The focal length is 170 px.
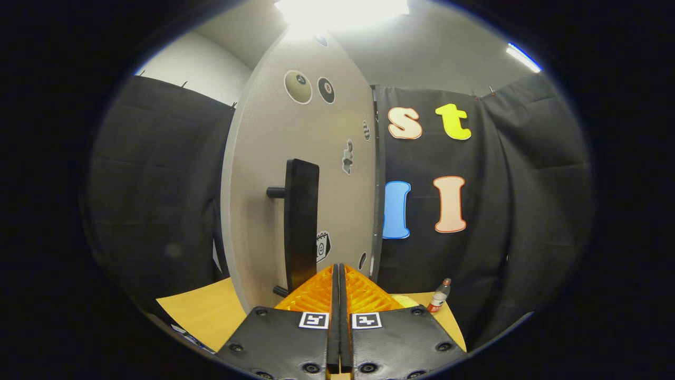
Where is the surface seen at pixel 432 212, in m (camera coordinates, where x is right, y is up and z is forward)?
(0.428, -0.087, 0.741)

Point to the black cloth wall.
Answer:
(527, 211)

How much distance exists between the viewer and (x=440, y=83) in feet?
2.808

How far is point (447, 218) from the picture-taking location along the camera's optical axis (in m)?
0.714

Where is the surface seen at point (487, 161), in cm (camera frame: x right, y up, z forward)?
(76.8, 21.7, 65.5)

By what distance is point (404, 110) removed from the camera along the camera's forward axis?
2.699 ft

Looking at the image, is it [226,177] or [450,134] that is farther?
[450,134]

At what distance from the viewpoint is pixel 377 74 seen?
1055 mm

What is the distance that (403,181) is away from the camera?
79.4 cm

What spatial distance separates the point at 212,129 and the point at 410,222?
4.690ft

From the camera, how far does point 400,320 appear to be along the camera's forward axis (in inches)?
2.38

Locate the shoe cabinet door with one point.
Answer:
(274, 137)

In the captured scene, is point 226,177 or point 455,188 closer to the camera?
point 226,177

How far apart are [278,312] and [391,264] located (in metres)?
0.819

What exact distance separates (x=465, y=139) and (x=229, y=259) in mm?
1055

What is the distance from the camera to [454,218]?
70.3 centimetres

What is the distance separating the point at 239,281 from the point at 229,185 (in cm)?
8.7

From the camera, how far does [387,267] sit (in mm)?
776
